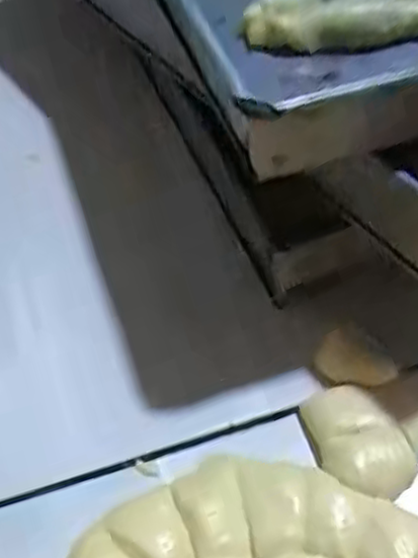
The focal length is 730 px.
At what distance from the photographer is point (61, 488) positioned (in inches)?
14.92

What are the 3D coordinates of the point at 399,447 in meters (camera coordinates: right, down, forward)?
(0.099, 0.087, 0.371)

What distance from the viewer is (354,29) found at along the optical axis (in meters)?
0.374

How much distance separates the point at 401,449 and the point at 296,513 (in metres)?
0.067

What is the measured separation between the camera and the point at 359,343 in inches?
15.82

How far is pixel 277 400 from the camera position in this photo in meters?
0.397

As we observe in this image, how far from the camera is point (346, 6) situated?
0.370m

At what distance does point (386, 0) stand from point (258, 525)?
265mm

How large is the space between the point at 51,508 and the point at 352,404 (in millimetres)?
168

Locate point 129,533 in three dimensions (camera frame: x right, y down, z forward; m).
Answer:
(-0.038, 0.121, 0.343)

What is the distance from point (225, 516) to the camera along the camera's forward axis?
0.346 metres

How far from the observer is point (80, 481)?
1.251 feet

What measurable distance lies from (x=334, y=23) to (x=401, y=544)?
255 mm

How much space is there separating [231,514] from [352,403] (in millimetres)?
89

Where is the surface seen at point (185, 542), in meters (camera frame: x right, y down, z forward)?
(-0.011, 0.125, 0.339)

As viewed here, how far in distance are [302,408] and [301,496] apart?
5.3 cm

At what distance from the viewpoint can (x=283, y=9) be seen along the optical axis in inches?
14.88

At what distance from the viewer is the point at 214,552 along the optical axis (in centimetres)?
33.8
